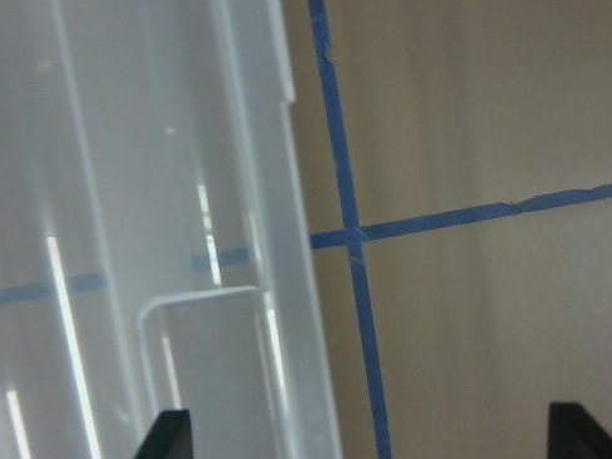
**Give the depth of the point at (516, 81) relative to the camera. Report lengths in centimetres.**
About 40.2 centimetres from the camera.

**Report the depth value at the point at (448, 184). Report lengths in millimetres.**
About 404 millimetres.

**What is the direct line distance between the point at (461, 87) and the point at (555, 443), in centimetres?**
I'd say 30.1 centimetres.

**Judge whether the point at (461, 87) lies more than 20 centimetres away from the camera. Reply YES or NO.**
YES

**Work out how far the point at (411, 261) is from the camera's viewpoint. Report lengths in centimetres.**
It's about 40.8 centimetres away.

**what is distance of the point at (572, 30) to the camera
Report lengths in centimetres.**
Roughly 40.2 centimetres from the viewpoint.

